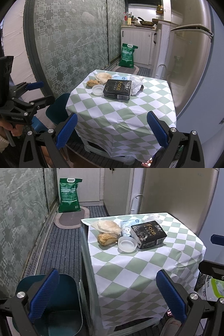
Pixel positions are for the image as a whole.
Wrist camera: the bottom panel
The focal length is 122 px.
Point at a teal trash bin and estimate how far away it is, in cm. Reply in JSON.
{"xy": [60, 304], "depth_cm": 47.0}
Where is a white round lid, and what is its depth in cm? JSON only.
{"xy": [127, 244], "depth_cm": 25.9}
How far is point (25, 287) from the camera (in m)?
0.342
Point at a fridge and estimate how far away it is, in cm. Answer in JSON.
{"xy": [177, 173], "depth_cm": 33.2}
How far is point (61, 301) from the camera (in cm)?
46.1
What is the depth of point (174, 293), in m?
0.074
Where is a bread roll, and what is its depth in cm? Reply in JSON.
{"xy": [107, 240], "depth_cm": 24.8}
